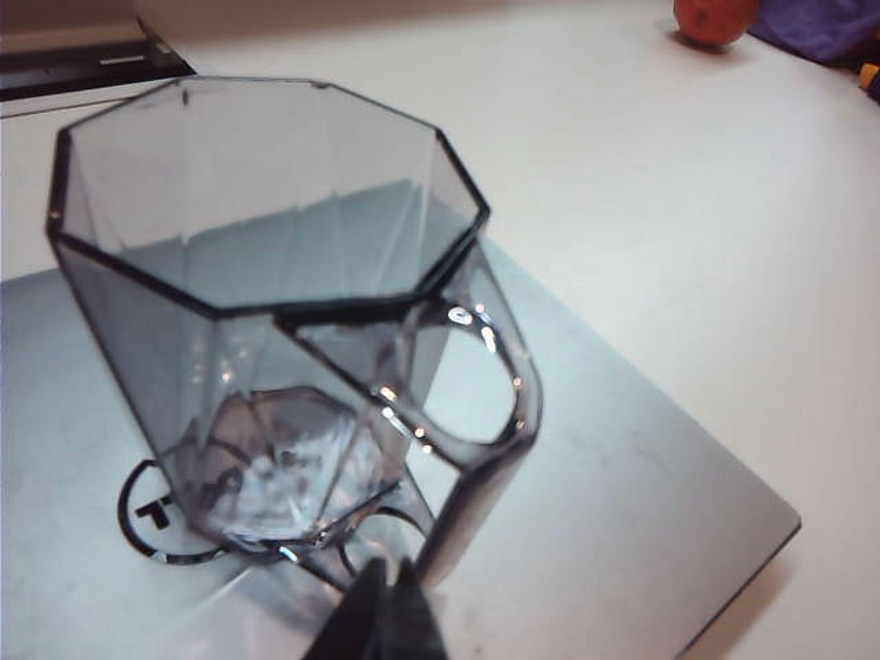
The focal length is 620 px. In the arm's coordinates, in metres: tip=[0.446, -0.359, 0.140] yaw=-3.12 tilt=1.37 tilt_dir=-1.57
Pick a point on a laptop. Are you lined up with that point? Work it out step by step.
Laptop: at (620, 509)
Spot straight below the gripper: below the image
Error right in the image ≈ 0.076 m
Error up in the image ≈ 0.070 m
Image right, in the arm's axes = (cos(yaw), sin(yaw)) = (cos(-3.12), sin(-3.12)) = (-1.000, -0.022)
Image up, in the arm's axes = (-sin(yaw), cos(yaw)) = (0.022, -1.000)
Move = error right × image right + error up × image up = 0.076 × (-1.000, -0.022) + 0.070 × (0.022, -1.000) = (-0.074, -0.072) m
New position = tip + move = (0.446, -0.359) + (-0.074, -0.072) = (0.372, -0.431) m
Distance to move = √((-0.074)² + (-0.072)²) = 0.103 m
Lined up (within 0.02 m)? 0.103 ≥ 0.02, so no
